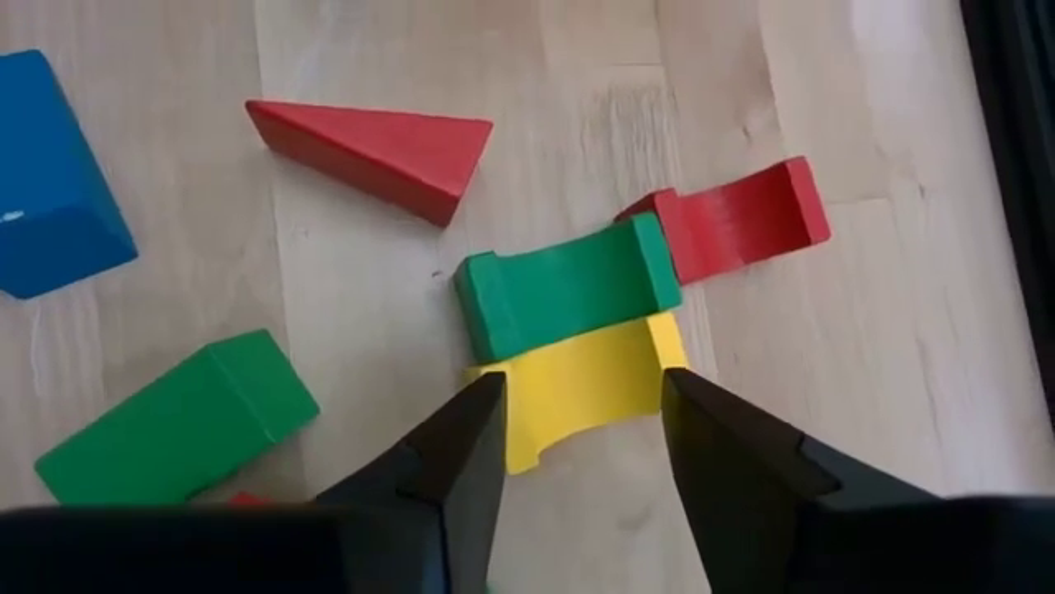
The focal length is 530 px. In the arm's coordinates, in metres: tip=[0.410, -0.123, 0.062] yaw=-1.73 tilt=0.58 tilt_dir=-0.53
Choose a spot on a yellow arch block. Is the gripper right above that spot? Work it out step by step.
Yellow arch block: at (574, 396)
Spot straight below the gripper: (531, 391)
Offset right in the image ≈ 0.014 m
Offset up in the image ≈ -0.001 m
Image right, in the arm's axes = (cos(yaw), sin(yaw)) = (cos(-1.73), sin(-1.73)) = (-0.159, -0.987)
Image up, in the arm's axes = (-sin(yaw), cos(yaw)) = (0.987, -0.159)
Move = offset right * image right + offset up * image up = 0.014 * (-0.159, -0.987) + (-0.001) * (0.987, -0.159) = (-0.003, -0.014) m
Goal = tip + move = (0.410, -0.123) + (-0.003, -0.014) = (0.407, -0.137) m
Length of the move = sqrt((-0.003)^2 + (-0.014)^2) = 0.014 m
Lined up (within 0.02 m)? 0.014 < 0.02, so yes
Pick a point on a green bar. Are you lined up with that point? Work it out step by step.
Green bar: at (173, 418)
Spot straight below the gripper: (531, 391)
Offset right in the image ≈ -0.091 m
Offset up in the image ≈ -0.007 m
Image right, in the arm's axes = (cos(yaw), sin(yaw)) = (cos(-1.73), sin(-1.73)) = (-0.159, -0.987)
Image up, in the arm's axes = (-sin(yaw), cos(yaw)) = (0.987, -0.159)
Move = offset right * image right + offset up * image up = -0.091 * (-0.159, -0.987) + (-0.007) * (0.987, -0.159) = (0.008, 0.091) m
Goal = tip + move = (0.410, -0.123) + (0.008, 0.091) = (0.418, -0.032) m
Length of the move = sqrt(0.008^2 + 0.091^2) = 0.091 m
Lined up (within 0.02 m)? 0.091 >= 0.02, so no
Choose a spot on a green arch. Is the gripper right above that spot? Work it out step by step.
Green arch: at (566, 296)
Spot straight below the gripper: (531, 391)
Offset right in the image ≈ 0.013 m
Offset up in the image ≈ 0.029 m
Image right, in the arm's axes = (cos(yaw), sin(yaw)) = (cos(-1.73), sin(-1.73)) = (-0.159, -0.987)
Image up, in the arm's axes = (-sin(yaw), cos(yaw)) = (0.987, -0.159)
Move = offset right * image right + offset up * image up = 0.013 * (-0.159, -0.987) + 0.029 * (0.987, -0.159) = (0.027, -0.017) m
Goal = tip + move = (0.410, -0.123) + (0.027, -0.017) = (0.437, -0.140) m
Length of the move = sqrt(0.027^2 + (-0.017)^2) = 0.032 m
Lined up (within 0.02 m)? 0.032 >= 0.02, so no
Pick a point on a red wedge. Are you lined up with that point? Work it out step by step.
Red wedge: at (378, 152)
Spot straight below the gripper: (531, 391)
Offset right in the image ≈ -0.045 m
Offset up in the image ≈ 0.063 m
Image right, in the arm's axes = (cos(yaw), sin(yaw)) = (cos(-1.73), sin(-1.73)) = (-0.159, -0.987)
Image up, in the arm's axes = (-sin(yaw), cos(yaw)) = (0.987, -0.159)
Move = offset right * image right + offset up * image up = -0.045 * (-0.159, -0.987) + 0.063 * (0.987, -0.159) = (0.069, 0.034) m
Goal = tip + move = (0.410, -0.123) + (0.069, 0.034) = (0.479, -0.089) m
Length of the move = sqrt(0.069^2 + 0.034^2) = 0.077 m
Lined up (within 0.02 m)? 0.077 >= 0.02, so no
